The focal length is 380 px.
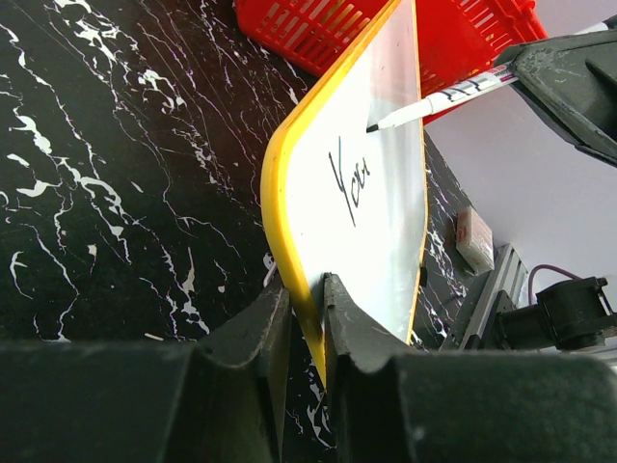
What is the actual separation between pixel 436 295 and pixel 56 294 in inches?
16.83

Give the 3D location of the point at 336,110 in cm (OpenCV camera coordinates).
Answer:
(1.1, -5.2, 15.5)

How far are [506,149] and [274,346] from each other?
799 millimetres

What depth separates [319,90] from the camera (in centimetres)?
13.6

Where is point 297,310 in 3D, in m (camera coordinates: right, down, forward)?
(-0.004, 0.026, 0.129)

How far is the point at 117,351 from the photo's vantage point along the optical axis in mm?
34

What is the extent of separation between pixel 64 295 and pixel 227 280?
0.11m

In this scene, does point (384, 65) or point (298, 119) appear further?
point (384, 65)

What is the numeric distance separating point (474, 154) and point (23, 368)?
851mm

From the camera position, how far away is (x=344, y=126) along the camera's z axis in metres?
0.17

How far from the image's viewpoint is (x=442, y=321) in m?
0.48

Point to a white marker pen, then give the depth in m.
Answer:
(453, 95), 0.193 m

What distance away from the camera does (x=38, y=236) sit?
0.21m

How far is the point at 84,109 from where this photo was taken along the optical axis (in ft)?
0.87

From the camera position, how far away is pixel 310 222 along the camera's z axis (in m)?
0.13

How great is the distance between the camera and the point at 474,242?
60.1 centimetres

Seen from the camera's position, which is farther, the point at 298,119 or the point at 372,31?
the point at 372,31

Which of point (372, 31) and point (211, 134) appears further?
point (211, 134)
